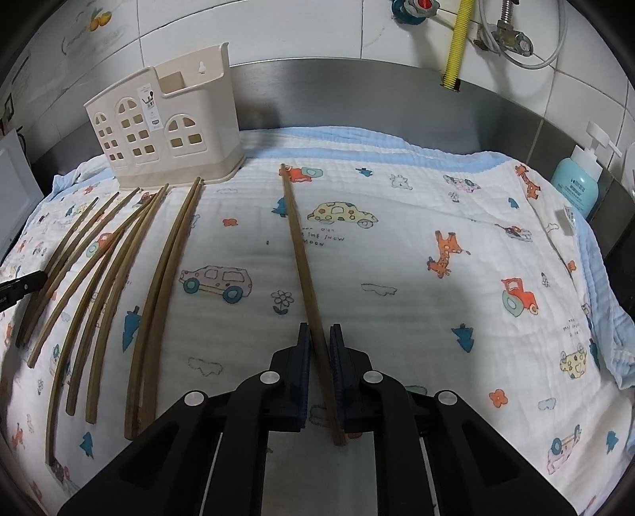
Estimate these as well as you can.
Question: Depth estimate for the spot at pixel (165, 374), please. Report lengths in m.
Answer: About 0.111m from the camera.

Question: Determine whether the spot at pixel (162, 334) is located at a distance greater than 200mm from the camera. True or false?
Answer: False.

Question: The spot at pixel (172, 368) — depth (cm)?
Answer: The camera is 11.4cm from the spot at pixel (172, 368).

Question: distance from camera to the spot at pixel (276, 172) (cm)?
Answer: 23.5cm from the camera.

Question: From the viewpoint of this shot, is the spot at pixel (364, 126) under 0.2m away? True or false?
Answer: False.

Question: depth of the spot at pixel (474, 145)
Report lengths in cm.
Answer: Maybe 27.5cm.

